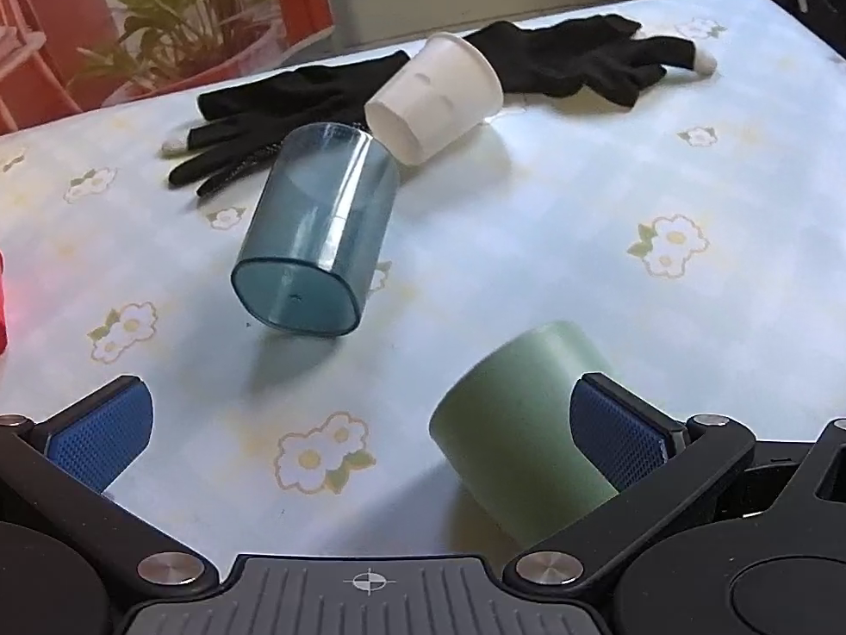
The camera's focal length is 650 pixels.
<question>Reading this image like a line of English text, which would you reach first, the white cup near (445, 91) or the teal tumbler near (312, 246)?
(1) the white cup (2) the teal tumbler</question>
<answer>2</answer>
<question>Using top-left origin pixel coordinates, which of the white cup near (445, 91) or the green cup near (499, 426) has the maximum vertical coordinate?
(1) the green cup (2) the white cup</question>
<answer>1</answer>
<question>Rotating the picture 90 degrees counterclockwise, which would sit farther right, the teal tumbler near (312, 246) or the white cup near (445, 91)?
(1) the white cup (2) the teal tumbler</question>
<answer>2</answer>
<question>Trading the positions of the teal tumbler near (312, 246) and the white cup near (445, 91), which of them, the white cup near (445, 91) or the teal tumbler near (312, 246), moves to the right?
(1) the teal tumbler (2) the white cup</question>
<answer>1</answer>
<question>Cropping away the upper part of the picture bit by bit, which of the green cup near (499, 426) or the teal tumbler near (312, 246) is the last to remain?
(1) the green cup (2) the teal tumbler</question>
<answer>1</answer>
